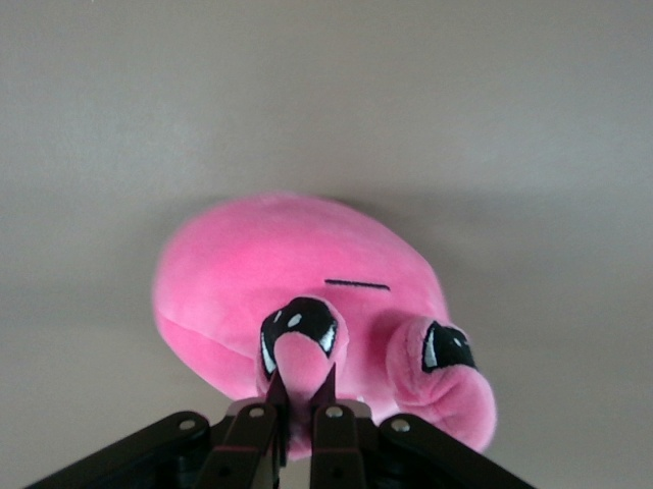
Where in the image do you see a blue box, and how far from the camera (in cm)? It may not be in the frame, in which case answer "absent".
absent
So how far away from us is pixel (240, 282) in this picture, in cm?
24.3cm
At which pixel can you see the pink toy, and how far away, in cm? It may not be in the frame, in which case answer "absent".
(286, 265), 23.7cm
